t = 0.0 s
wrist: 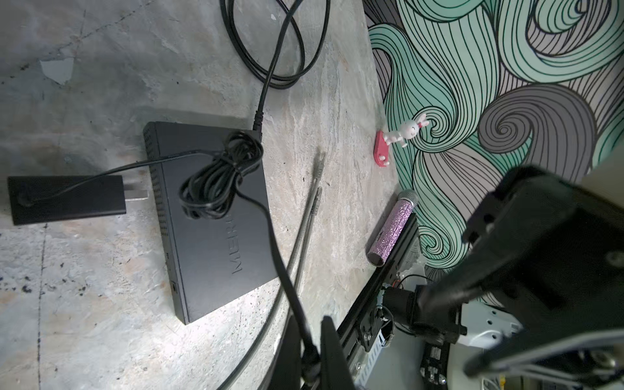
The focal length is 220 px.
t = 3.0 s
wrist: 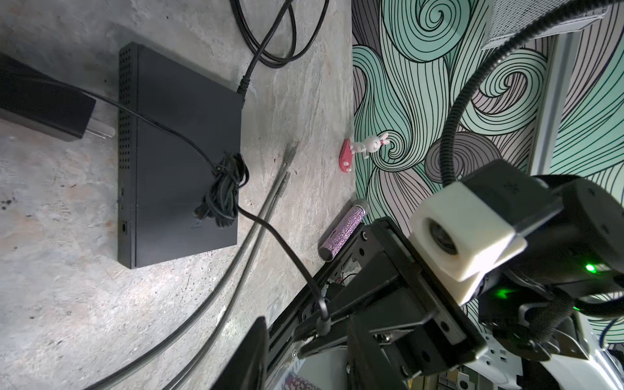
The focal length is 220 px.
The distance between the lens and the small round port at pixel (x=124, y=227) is 17 centimeters.
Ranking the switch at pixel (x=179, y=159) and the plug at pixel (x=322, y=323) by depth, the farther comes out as the switch.
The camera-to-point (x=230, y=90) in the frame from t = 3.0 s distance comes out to 23 centimeters.
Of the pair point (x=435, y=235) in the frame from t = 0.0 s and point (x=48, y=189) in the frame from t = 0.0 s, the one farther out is point (x=435, y=235) in the frame from t = 0.0 s.
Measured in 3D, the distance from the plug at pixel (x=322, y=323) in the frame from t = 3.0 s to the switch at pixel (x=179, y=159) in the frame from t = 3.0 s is 17 centimeters.
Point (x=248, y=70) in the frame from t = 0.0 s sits 27 centimeters from the camera.
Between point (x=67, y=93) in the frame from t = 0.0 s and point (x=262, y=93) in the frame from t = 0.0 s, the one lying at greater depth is point (x=262, y=93) in the frame from t = 0.0 s.
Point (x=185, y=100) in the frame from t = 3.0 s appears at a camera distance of 19 centimeters.
